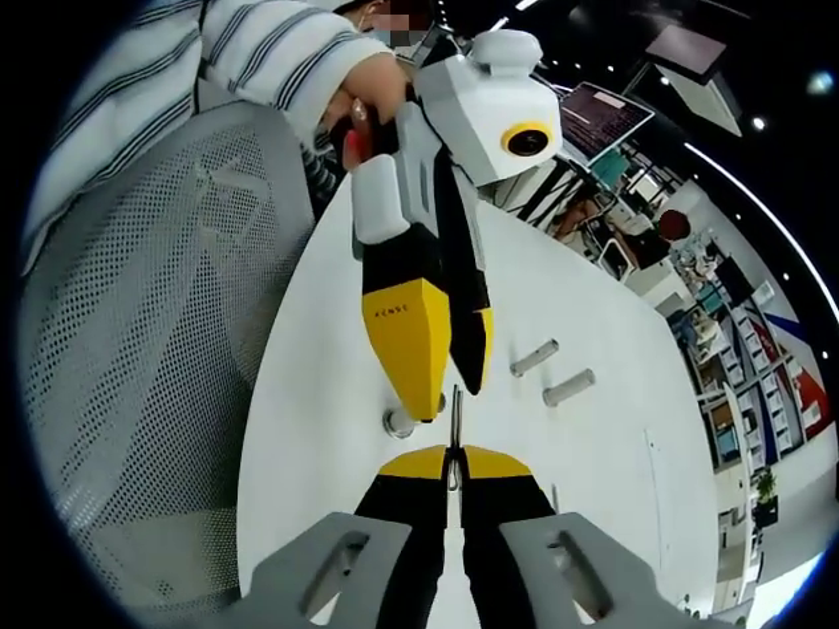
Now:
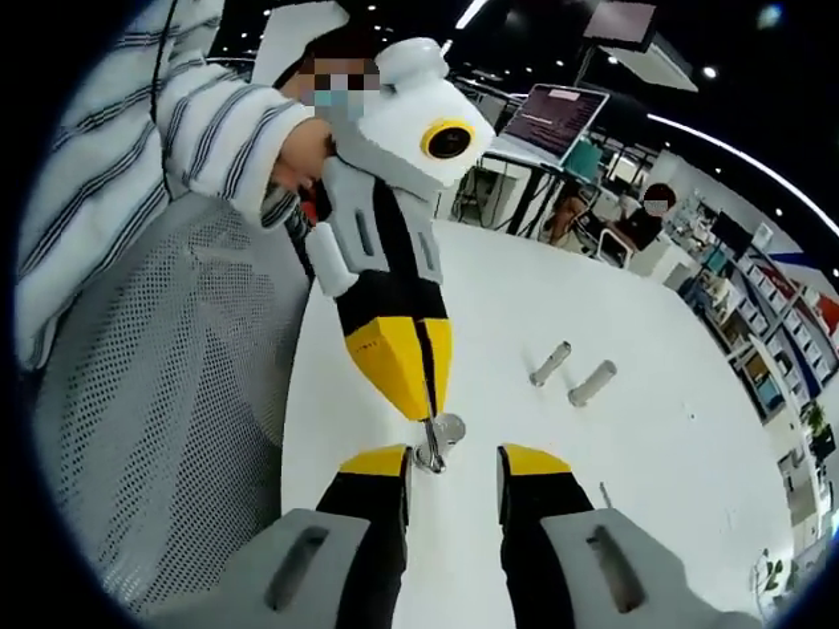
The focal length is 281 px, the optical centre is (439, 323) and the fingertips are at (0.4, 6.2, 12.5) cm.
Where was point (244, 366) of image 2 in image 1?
[232, 300]
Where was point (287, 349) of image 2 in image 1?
[277, 290]
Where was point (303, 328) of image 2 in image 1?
[297, 271]
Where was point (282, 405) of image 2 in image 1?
[260, 349]
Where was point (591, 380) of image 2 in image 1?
[568, 383]
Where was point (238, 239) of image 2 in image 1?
[252, 165]
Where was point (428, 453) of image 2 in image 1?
[402, 421]
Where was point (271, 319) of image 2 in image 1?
[268, 255]
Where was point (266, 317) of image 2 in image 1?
[263, 252]
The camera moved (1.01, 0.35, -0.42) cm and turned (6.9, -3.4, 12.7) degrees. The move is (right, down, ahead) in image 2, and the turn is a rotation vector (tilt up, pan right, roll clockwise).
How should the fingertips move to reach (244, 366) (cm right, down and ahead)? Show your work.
Match in image 1: (232, 300)
Lens distortion: too large to triangulate
Depth ≈ 20.0 cm
Right of the camera ≈ -16.9 cm
Down from the camera ≈ 3.8 cm
Offset = (right, down, depth) - fingertips = (-16.9, 3.8, 20.0) - (0.4, 6.2, 12.5) = (-17.3, -2.4, 7.5) cm
If I closed now, would that point be between the fingertips? no
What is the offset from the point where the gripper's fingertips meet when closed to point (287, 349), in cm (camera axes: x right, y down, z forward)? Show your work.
Match in image 1: (277, 290)
Lens distortion: too large to triangulate
Depth ≈ 26.3 cm
Right of the camera ≈ -15.9 cm
Down from the camera ≈ 2.7 cm
Offset = (right, down, depth) - fingertips = (-15.9, 2.7, 26.3) - (0.4, 6.2, 12.5) = (-16.3, -3.5, 13.8) cm
If I closed now, would that point be between the fingertips? no
